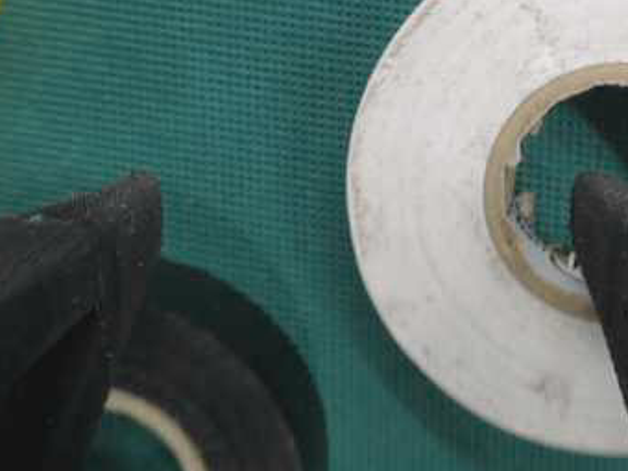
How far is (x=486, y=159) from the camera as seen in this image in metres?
0.16

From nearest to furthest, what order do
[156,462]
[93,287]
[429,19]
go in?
[93,287], [429,19], [156,462]

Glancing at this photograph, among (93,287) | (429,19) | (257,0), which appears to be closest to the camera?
(93,287)

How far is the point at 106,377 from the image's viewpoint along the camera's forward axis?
0.14 metres

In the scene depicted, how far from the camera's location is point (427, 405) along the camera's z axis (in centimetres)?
19.2

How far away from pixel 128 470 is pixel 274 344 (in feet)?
0.13

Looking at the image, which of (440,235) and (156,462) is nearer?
(440,235)

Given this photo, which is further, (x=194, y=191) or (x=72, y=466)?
(x=194, y=191)

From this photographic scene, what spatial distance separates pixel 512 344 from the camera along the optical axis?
0.543 feet

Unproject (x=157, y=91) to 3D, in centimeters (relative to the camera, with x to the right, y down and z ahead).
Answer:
(-2.5, -2.3, 18.6)

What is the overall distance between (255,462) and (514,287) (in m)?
0.05

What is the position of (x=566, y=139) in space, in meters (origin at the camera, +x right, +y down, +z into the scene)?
(0.038, -0.014, 0.176)

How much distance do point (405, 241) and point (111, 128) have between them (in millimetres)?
55

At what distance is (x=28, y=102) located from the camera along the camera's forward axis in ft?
0.63

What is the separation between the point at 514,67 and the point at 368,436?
0.232 ft

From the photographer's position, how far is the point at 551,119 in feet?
0.58

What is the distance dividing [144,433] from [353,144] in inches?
2.70

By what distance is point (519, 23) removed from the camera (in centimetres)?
15.4

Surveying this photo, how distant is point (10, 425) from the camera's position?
13.0cm

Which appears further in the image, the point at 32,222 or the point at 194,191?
the point at 194,191

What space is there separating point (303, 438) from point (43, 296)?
0.07 meters

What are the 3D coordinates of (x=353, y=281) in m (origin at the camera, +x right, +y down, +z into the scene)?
(0.006, 0.007, 0.189)

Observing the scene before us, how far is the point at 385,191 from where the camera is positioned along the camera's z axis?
0.16 metres
